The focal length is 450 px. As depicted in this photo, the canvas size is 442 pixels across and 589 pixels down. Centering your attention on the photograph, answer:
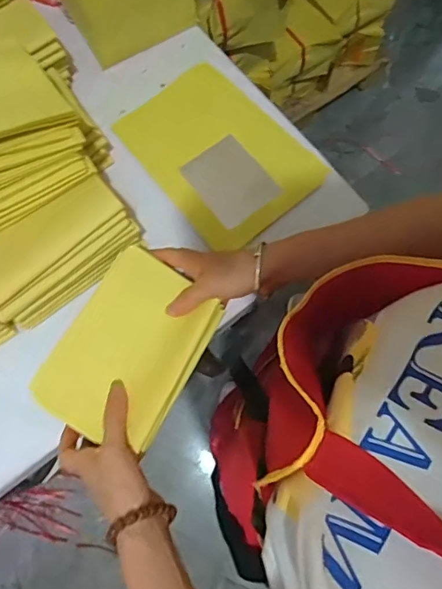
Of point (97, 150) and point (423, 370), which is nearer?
point (423, 370)

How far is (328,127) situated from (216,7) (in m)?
0.915

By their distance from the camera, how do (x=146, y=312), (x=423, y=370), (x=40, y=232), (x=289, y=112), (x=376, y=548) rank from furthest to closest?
(x=289, y=112) → (x=146, y=312) → (x=40, y=232) → (x=423, y=370) → (x=376, y=548)

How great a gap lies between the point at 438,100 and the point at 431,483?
1.806m

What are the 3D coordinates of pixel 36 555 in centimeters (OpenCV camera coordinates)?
(-48.7, 64.0, 131.3)

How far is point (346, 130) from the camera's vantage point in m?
1.626

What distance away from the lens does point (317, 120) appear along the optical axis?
1.583 metres

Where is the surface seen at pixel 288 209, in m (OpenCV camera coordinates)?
(0.080, -0.111, 0.547)

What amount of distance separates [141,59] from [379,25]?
3.671 feet

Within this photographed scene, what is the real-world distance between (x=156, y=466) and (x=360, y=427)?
1183mm

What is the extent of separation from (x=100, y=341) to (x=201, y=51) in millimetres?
422

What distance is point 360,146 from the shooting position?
5.315ft

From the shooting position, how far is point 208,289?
0.434 m

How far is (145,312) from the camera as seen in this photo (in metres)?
0.504

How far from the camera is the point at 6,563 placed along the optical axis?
1291 millimetres

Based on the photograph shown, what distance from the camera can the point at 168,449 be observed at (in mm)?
1360

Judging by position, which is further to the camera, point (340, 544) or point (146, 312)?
point (146, 312)

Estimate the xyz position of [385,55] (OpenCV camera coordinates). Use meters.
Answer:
(0.596, -0.878, 1.533)

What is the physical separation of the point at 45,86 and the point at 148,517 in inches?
15.88

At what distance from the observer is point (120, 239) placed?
0.470 meters

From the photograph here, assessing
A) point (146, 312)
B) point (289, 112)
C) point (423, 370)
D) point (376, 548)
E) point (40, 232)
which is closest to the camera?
point (376, 548)

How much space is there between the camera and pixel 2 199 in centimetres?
41.5
